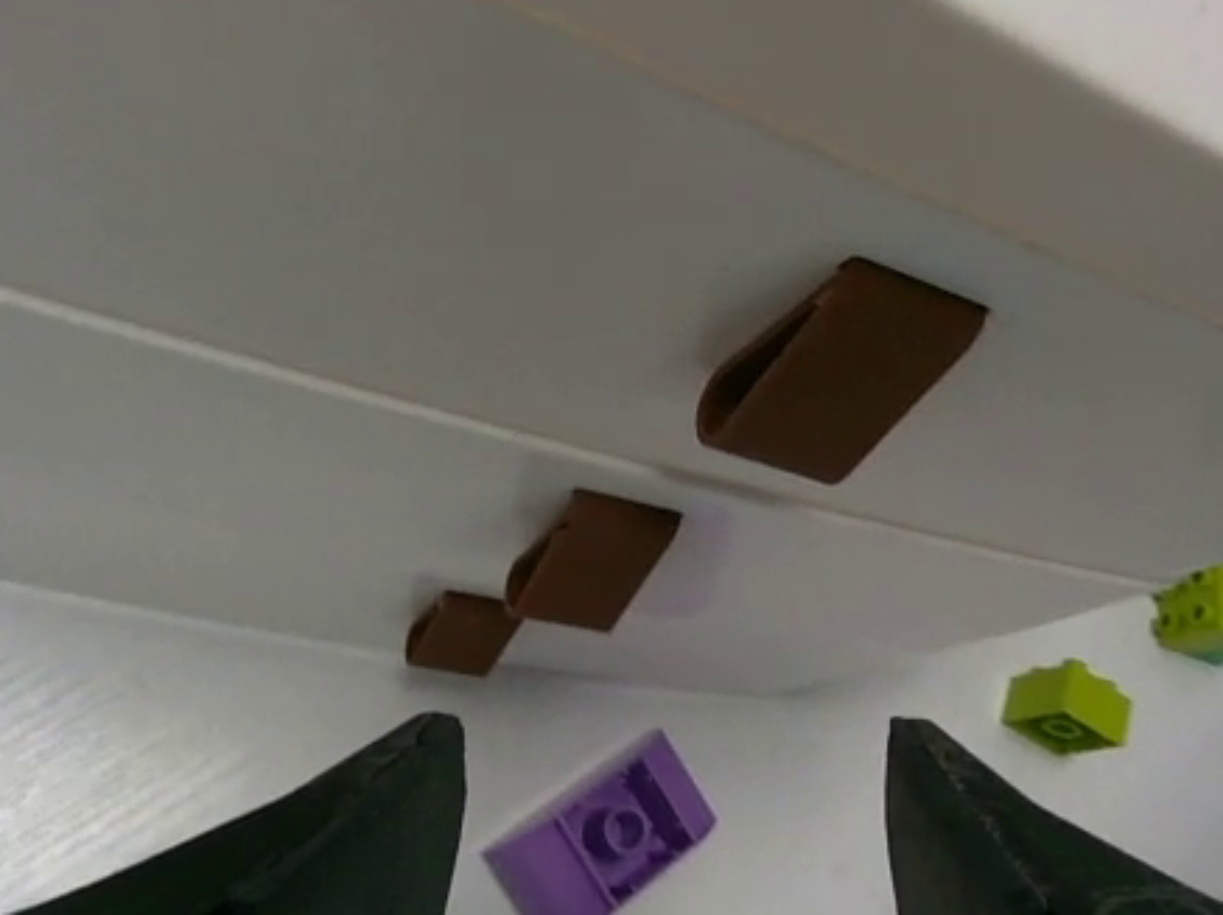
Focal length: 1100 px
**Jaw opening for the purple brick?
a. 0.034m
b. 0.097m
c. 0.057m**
a

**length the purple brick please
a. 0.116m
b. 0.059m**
b

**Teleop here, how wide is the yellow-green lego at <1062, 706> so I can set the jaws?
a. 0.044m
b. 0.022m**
a

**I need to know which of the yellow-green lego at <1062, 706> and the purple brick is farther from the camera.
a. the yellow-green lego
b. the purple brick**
a

